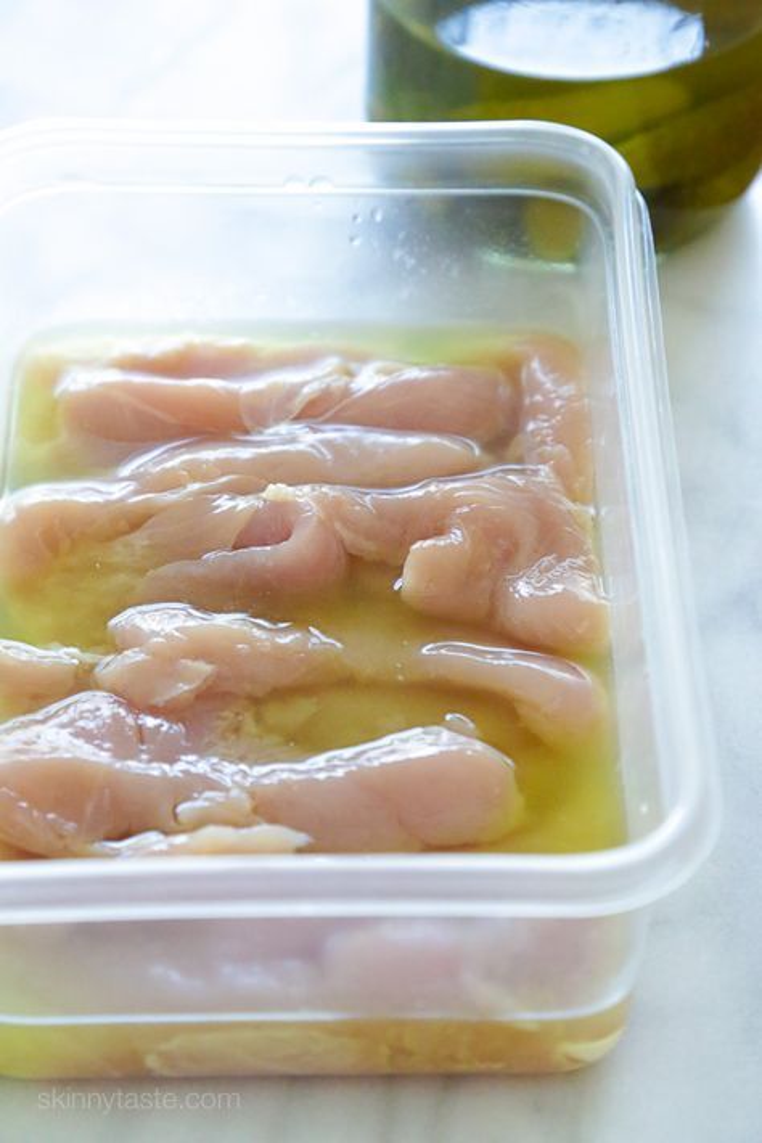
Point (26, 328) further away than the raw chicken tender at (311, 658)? Yes
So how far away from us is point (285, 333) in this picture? About 0.628 metres
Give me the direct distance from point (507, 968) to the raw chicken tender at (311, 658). About 0.098 metres
